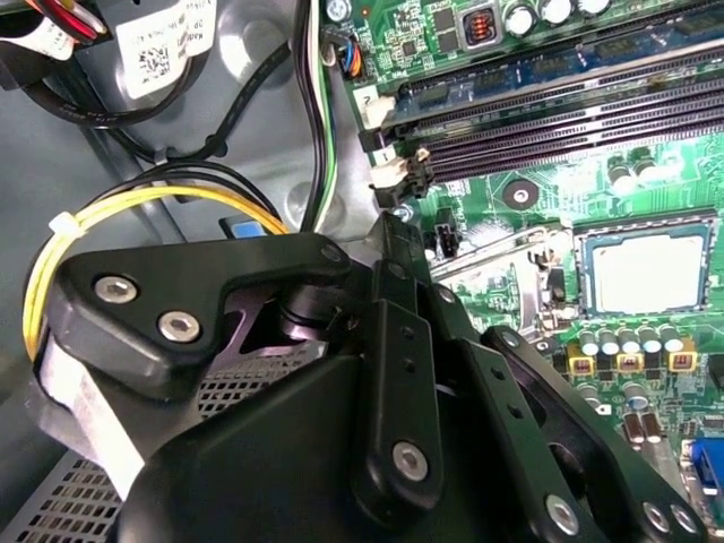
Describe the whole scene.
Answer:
A black mechanical hand with jointed fingers fills the lower middle of the view, inside a grey metal computer case. A green circuit board with memory slots and a silver-topped processor is on the right. Black, yellow and other coloured cables run along the left and top.
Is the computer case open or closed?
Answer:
The case is open.
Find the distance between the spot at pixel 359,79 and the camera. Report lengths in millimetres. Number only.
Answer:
142
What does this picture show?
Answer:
A black robotic gripper is reaching into a computer case beside a green motherboard.
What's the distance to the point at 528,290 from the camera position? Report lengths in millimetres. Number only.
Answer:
176
